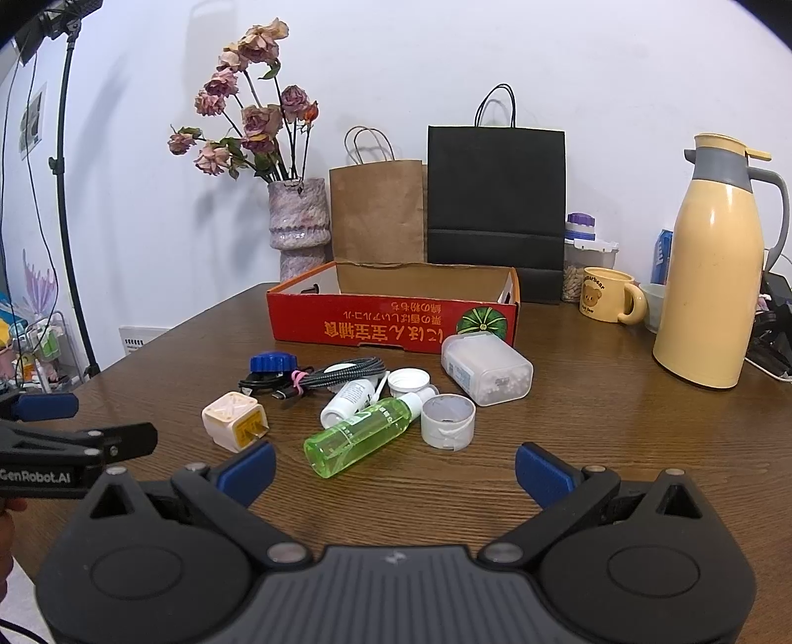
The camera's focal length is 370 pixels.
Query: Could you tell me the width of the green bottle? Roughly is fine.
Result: 3 centimeters
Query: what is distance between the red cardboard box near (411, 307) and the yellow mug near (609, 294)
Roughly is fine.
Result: 36 centimeters
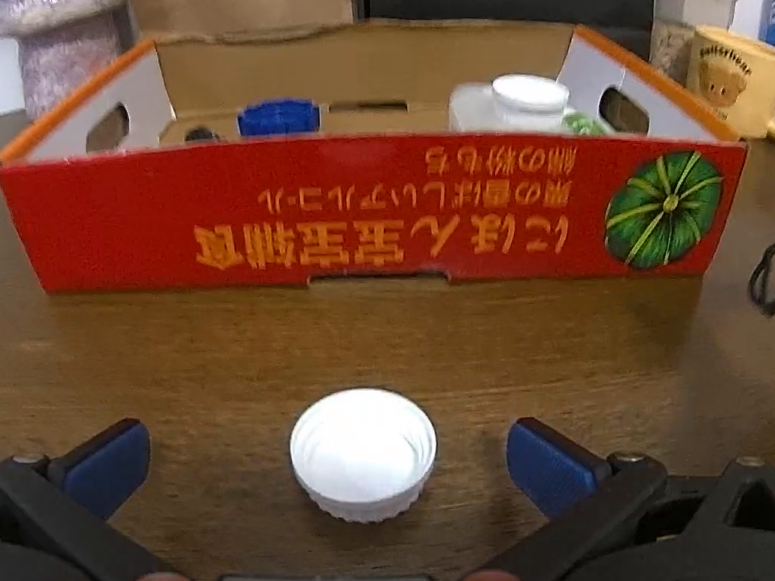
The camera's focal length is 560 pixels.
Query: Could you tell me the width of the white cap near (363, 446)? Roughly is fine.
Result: 4 centimeters
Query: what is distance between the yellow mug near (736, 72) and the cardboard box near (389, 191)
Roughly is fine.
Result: 37 centimeters
